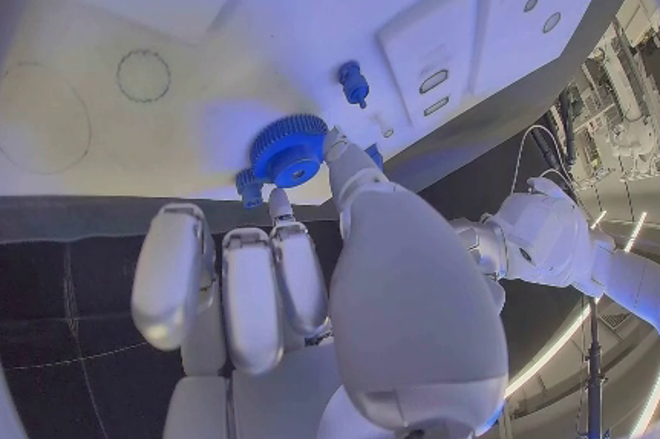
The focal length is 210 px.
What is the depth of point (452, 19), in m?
0.083
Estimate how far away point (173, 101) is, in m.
0.072
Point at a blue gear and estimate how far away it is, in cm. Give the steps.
Pixel: (288, 152)
Opposite edges: (288, 117), (288, 187)
Apparent span = 187 - 117 = 70 px
Physical span ≈ 4.6 cm
Depth = focal length × physical span / apparent span = 210 × 4.6 / 70 = 13.8 cm
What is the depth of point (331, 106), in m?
0.130
